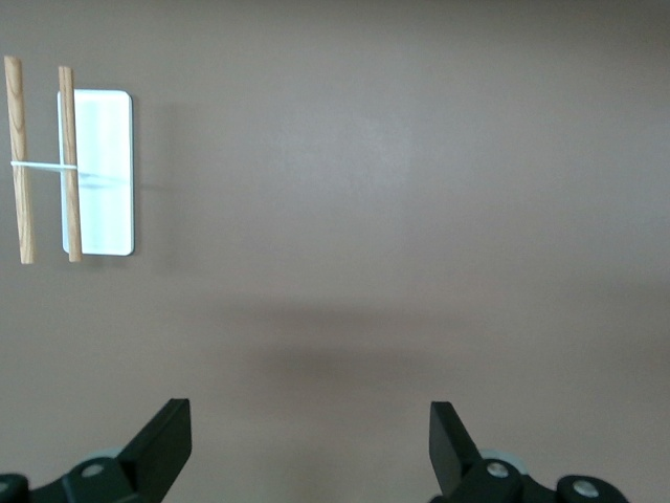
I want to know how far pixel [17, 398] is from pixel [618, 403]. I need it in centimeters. 94.7 cm
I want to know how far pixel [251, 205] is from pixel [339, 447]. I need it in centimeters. 40.1 cm
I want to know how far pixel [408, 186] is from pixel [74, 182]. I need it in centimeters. 44.7 cm
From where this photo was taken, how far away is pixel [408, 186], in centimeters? 58.9 cm
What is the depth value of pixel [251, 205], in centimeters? 60.0 cm
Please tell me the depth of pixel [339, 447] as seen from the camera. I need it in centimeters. 64.0 cm
